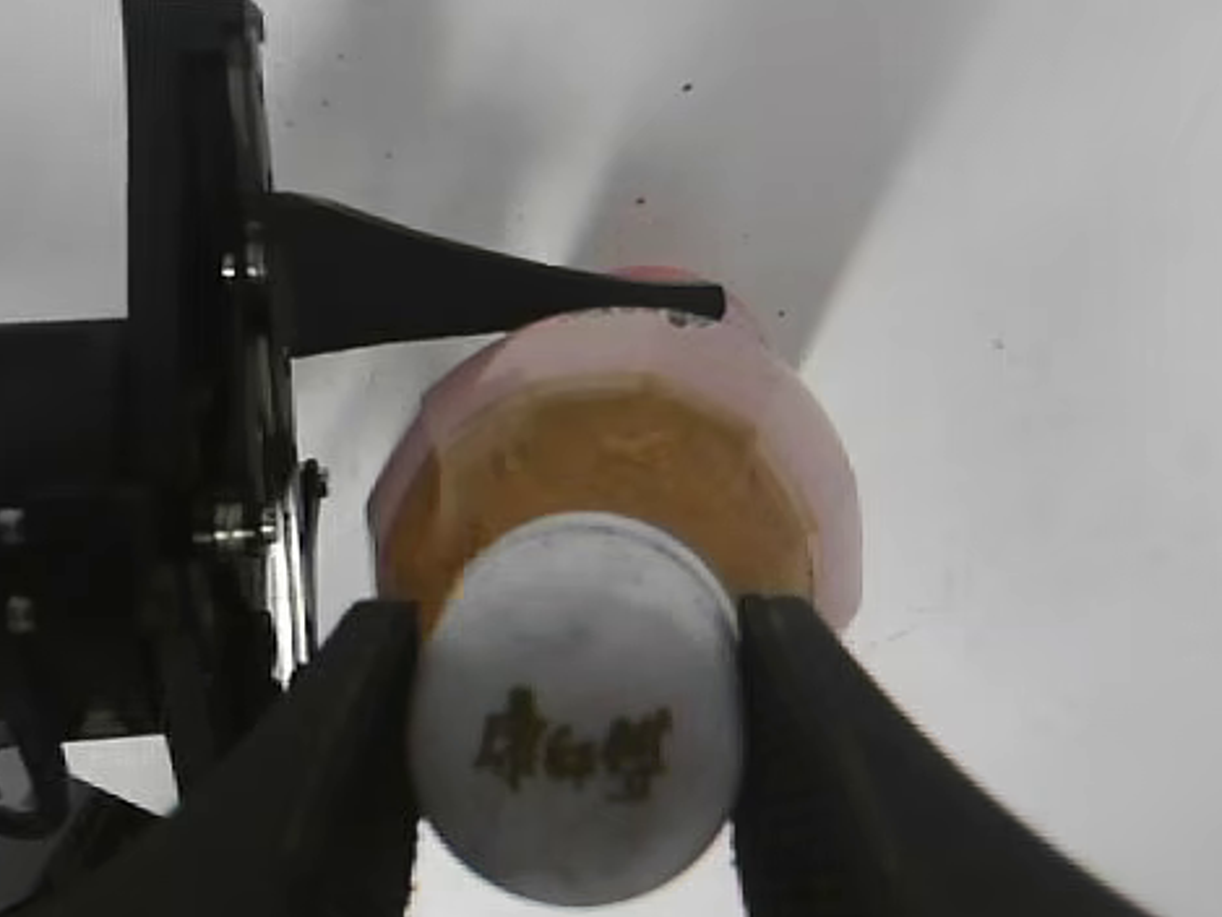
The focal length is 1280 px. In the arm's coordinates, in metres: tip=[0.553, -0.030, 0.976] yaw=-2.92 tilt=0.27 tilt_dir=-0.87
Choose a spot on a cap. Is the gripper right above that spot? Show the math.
Cap: at (577, 743)
Where the gripper would land: (583, 695)
Error right in the picture ≈ 0.002 m
Error up in the picture ≈ 0.004 m
Picture right, in the arm's axes = (cos(yaw), sin(yaw)) = (cos(-2.92), sin(-2.92)) = (-0.976, -0.220)
Picture up, in the arm's axes = (-sin(yaw), cos(yaw)) = (0.220, -0.976)
Move = error right × picture right + error up × picture up = 0.002 × (-0.976, -0.220) + 0.004 × (0.220, -0.976) = (-0.001, -0.004) m
New position = tip + move = (0.553, -0.030) + (-0.001, -0.004) = (0.552, -0.034) m
Distance to move = √((-0.001)² + (-0.004)²) = 0.004 m
Lined up (within 0.02 m)? 0.004 < 0.02, so yes
